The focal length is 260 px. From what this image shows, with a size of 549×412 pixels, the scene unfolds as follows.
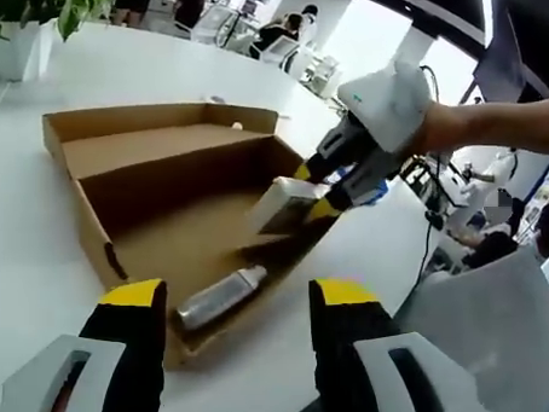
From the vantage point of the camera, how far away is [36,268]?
0.510 feet

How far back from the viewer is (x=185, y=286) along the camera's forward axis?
0.787ft

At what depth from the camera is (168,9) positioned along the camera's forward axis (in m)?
2.107

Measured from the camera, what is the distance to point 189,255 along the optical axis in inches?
10.51

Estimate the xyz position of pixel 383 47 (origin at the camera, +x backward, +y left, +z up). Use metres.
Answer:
(-4.192, -2.407, 3.130)

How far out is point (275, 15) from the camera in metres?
5.129

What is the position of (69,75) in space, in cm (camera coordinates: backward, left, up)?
(-34.5, 41.8, 25.8)

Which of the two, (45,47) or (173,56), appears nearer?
(45,47)

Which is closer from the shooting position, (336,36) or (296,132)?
(296,132)

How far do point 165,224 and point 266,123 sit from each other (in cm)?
22.0

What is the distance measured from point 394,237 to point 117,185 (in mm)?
572

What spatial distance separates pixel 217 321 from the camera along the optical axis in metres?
0.217

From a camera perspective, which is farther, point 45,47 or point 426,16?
point 426,16

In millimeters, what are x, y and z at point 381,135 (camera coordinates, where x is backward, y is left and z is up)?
(-201, -94, 57)

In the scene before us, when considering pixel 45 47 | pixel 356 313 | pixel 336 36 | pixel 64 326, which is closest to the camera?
pixel 356 313

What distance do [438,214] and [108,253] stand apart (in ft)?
3.177

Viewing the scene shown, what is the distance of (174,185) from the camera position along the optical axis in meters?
0.271

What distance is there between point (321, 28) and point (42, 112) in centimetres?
607.6

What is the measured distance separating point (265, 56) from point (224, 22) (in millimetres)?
776

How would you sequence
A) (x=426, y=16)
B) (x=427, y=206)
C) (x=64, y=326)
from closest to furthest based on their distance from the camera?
(x=64, y=326) → (x=427, y=206) → (x=426, y=16)

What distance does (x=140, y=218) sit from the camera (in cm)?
25.7

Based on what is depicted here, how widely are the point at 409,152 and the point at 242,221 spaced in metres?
0.227

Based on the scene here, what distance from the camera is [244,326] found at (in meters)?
0.250
